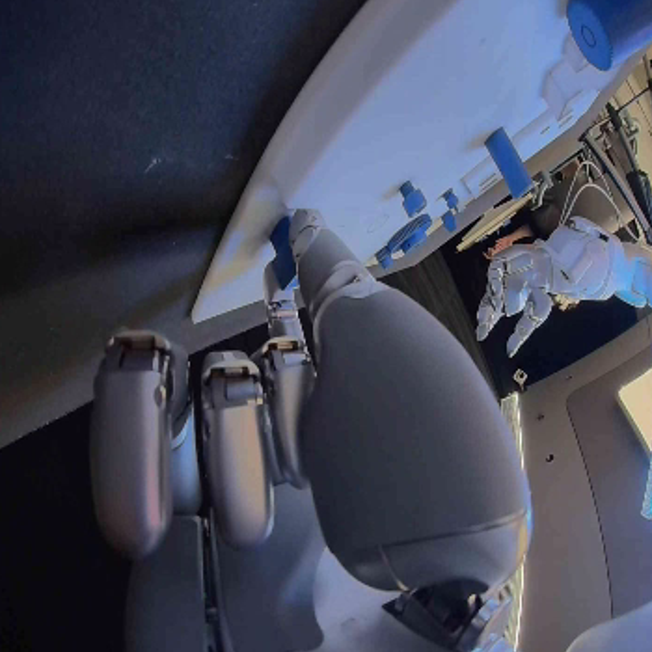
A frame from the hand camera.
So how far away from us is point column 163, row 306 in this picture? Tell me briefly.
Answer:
Depth: 13.6 cm.
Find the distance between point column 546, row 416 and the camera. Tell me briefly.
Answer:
That's 188.7 cm.
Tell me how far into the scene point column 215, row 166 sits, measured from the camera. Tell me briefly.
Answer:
Roughly 7.9 cm from the viewpoint.
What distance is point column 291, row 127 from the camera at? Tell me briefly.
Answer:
That's 7.3 cm.
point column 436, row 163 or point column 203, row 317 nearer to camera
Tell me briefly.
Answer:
Point column 436, row 163 is nearer.
